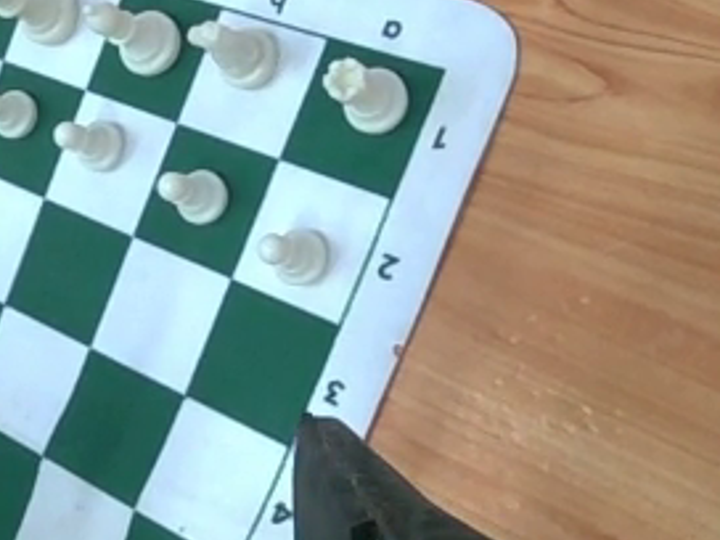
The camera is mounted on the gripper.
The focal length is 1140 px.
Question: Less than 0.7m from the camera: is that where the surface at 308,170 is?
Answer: Yes

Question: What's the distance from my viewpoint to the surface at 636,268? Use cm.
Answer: 29.2

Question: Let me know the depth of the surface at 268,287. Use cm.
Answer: 32.5

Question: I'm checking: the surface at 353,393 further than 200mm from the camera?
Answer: Yes

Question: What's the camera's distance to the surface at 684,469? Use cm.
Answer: 28.2

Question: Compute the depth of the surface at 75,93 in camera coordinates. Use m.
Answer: 0.357

